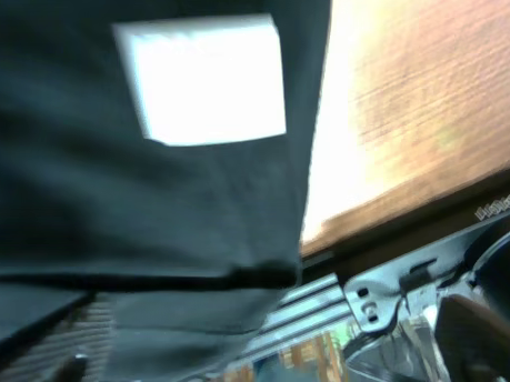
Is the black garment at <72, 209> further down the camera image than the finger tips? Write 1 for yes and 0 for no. 0
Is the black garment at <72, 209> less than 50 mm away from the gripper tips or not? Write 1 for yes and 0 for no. 0
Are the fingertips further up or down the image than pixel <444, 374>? up
